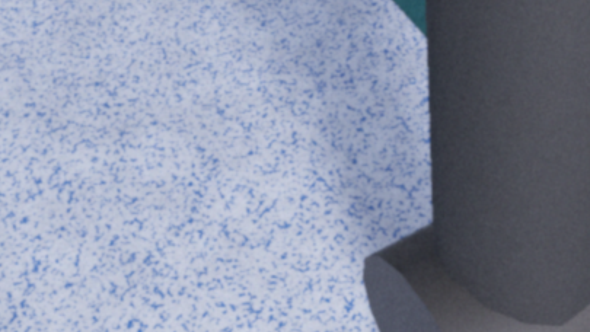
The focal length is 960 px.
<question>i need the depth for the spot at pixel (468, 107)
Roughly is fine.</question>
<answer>28 cm</answer>
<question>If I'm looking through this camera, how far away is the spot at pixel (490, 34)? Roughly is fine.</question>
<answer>26 cm</answer>
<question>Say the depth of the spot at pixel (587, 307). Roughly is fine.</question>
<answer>36 cm</answer>
